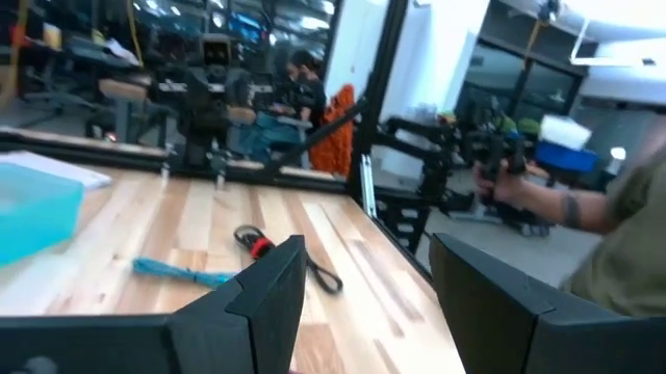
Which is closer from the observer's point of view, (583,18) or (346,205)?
(346,205)

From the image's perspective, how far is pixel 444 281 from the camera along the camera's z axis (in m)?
0.093

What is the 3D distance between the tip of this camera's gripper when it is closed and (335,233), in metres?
0.506

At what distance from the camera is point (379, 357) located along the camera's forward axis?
1.125 ft

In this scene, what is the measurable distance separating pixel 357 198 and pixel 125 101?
1539 millimetres

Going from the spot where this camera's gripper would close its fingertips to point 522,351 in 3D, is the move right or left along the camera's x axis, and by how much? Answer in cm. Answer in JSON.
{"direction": "right", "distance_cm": 2.4}

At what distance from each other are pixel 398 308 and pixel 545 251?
3.643m

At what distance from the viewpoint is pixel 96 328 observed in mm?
35

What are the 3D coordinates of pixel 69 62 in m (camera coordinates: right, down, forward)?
(-2.783, -1.332, 3.472)

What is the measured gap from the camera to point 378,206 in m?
0.869

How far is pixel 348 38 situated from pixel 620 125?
3.884 meters

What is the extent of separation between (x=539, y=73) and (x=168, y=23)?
4986mm

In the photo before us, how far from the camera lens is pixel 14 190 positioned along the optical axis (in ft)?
1.374

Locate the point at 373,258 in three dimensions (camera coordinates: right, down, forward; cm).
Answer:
(6.0, 11.1, 55.1)

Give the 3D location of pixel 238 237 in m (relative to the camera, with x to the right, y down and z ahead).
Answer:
(-0.144, 0.070, 0.497)

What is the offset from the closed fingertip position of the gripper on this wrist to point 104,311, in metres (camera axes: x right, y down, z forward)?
(-0.229, 0.095, 0.206)

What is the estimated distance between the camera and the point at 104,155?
67.0 cm

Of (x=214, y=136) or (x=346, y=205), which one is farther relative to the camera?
(x=346, y=205)

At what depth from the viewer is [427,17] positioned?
14.257ft

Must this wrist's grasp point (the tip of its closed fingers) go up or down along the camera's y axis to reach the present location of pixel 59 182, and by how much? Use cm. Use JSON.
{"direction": "up", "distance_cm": 2.9}

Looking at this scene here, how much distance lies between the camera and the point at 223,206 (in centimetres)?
60.8

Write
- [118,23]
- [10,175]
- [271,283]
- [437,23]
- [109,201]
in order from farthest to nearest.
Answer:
[437,23]
[118,23]
[109,201]
[10,175]
[271,283]

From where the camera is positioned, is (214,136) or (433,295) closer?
(433,295)

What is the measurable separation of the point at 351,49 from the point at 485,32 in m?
1.933

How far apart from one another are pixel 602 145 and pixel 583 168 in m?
1.867

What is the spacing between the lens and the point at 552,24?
185.16 inches

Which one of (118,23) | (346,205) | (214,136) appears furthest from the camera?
(118,23)
